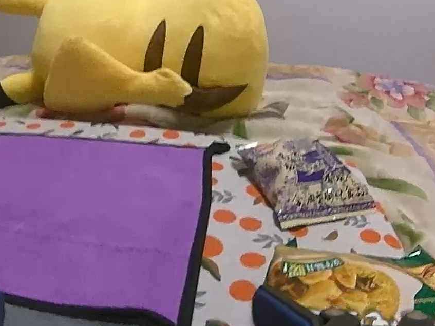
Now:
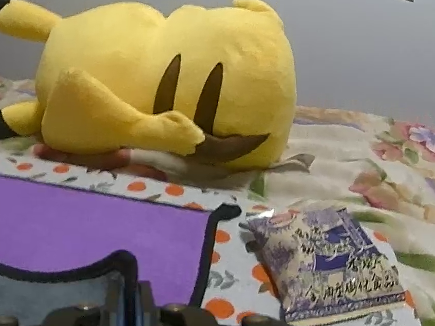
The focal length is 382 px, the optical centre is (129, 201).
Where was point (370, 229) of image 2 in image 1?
[341, 157]
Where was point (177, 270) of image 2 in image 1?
[185, 191]
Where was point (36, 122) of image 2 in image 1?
[36, 89]
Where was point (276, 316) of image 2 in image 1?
[270, 221]
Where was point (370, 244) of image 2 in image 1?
[340, 164]
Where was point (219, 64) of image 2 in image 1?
[200, 27]
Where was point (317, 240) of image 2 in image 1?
[297, 160]
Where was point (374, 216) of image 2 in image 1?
[344, 150]
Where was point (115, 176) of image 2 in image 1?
[117, 127]
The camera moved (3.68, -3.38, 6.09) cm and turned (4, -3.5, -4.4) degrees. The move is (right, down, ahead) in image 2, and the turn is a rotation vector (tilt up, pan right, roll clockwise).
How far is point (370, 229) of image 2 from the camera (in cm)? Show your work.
Same point in image 1: (341, 157)
Lens distortion: too large to triangulate
Depth by eye ~ 36.6 cm
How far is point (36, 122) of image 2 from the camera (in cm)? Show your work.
Same point in image 1: (36, 89)
Lens distortion: too large to triangulate
Depth by eye ~ 62.3 cm
